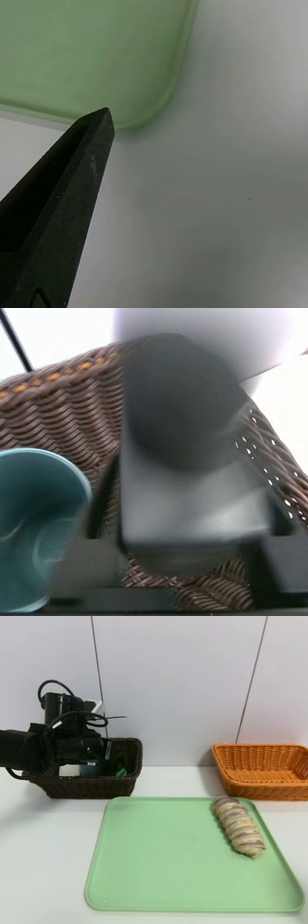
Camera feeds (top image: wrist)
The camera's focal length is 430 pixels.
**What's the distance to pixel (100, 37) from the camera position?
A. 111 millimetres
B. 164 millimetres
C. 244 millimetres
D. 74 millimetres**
C. 244 millimetres

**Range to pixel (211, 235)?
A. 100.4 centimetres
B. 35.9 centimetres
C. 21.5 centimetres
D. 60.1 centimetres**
C. 21.5 centimetres

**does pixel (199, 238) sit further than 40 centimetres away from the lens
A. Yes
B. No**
B. No

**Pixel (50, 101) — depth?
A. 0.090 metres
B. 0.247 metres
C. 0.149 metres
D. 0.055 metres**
B. 0.247 metres

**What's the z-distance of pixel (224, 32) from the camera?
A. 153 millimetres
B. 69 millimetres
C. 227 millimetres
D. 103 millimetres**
C. 227 millimetres

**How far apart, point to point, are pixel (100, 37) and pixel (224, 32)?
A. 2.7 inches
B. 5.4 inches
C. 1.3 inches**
A. 2.7 inches

